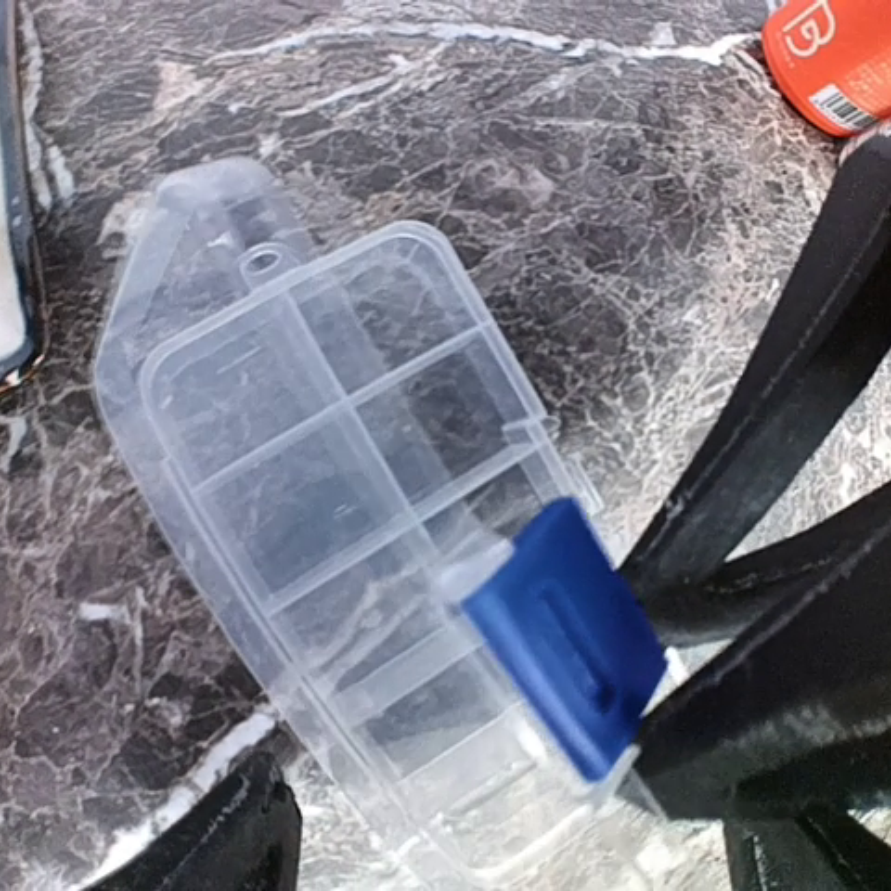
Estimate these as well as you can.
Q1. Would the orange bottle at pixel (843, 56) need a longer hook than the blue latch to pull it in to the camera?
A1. Yes

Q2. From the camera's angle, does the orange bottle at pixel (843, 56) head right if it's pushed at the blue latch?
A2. No

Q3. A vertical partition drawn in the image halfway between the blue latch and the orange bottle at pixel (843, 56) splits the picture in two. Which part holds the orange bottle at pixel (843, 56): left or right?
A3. Right

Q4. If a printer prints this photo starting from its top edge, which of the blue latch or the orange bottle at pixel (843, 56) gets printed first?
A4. The orange bottle

